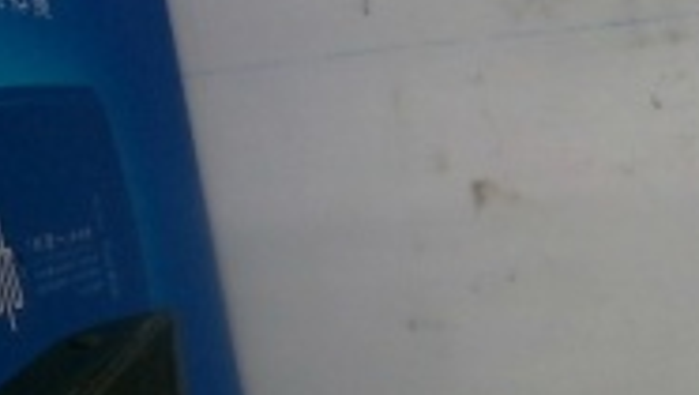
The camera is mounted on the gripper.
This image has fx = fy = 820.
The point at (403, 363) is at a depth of 23.5 cm.
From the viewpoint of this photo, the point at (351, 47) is 22.9 cm away.
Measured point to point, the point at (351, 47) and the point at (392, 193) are 4.1 cm apart.
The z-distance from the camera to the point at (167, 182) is 22.1 cm.
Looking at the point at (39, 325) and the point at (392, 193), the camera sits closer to the point at (39, 325).
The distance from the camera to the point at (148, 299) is 20.3 cm.
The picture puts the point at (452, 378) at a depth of 23.2 cm.
